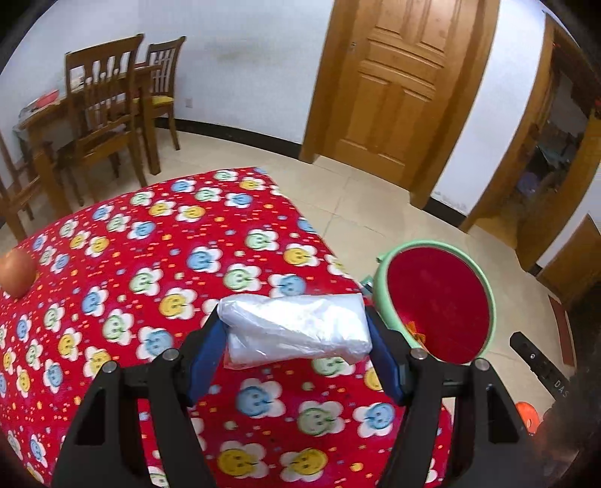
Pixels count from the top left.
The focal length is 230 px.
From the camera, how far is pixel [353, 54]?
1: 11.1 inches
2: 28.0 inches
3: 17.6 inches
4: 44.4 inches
4
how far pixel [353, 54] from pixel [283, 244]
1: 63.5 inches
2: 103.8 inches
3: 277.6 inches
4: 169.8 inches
1
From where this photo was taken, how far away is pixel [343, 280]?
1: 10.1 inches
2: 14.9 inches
1
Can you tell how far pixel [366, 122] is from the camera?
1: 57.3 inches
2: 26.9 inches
1
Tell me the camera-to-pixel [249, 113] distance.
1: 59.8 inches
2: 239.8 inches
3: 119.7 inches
1
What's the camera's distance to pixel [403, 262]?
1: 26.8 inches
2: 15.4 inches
2
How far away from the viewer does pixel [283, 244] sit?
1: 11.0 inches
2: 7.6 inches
1
